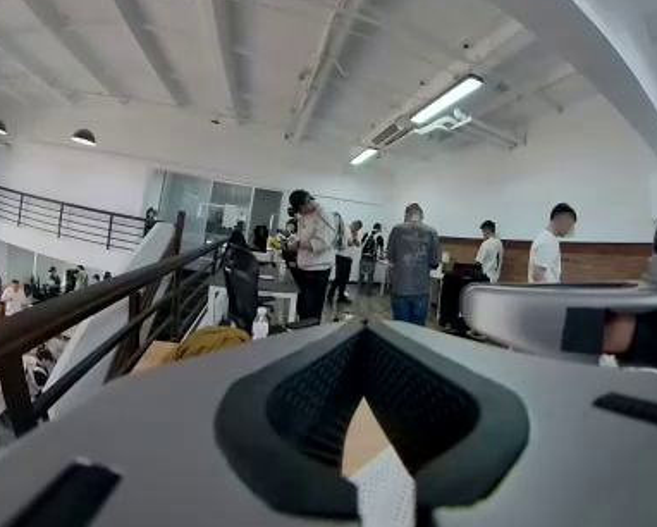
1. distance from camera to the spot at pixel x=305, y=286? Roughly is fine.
About 285 centimetres
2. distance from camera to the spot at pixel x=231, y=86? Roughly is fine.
About 382 centimetres
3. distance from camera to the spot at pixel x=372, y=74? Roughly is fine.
About 305 centimetres
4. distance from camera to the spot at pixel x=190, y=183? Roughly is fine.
About 575 centimetres
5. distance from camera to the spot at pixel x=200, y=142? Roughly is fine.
About 541 centimetres
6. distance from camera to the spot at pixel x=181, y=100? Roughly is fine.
About 460 centimetres
